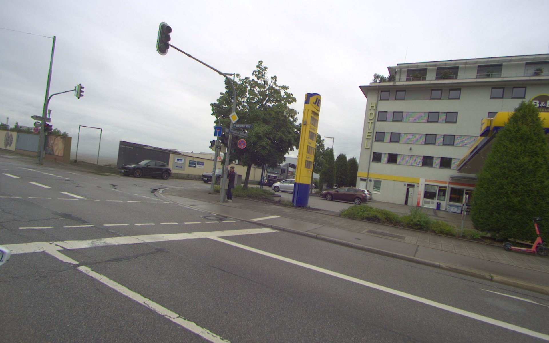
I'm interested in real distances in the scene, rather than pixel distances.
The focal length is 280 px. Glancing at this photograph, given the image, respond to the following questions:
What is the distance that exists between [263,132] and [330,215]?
5.81m

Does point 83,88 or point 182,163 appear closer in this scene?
point 83,88

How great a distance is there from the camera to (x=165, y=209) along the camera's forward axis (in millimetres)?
9736

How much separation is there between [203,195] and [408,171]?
29.8 m

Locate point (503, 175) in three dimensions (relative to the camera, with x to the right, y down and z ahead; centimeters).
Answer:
(857, -15, 1062)

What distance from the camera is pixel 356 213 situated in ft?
42.3

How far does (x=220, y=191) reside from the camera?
57.1 ft

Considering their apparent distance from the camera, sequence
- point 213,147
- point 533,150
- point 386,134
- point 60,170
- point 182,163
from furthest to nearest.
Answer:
1. point 386,134
2. point 182,163
3. point 60,170
4. point 213,147
5. point 533,150

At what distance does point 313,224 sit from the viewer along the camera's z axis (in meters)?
10.2

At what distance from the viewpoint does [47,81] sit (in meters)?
26.5

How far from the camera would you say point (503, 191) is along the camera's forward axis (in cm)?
1045

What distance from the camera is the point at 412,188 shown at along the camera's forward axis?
117 ft

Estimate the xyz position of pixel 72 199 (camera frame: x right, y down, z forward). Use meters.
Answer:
(-6.64, 0.63, 9.22)

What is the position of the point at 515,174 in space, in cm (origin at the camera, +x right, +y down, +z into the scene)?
(874, -16, 1030)

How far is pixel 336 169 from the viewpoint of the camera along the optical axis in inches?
1619

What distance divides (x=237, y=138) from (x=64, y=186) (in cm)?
775

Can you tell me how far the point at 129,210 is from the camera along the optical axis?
335 inches

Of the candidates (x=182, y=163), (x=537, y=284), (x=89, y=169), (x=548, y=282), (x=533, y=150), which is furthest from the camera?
(x=182, y=163)

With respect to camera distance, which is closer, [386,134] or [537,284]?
[537,284]

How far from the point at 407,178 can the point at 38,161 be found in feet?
126

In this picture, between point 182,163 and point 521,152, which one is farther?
point 182,163

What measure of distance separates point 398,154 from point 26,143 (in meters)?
44.0

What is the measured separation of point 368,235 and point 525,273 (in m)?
4.00
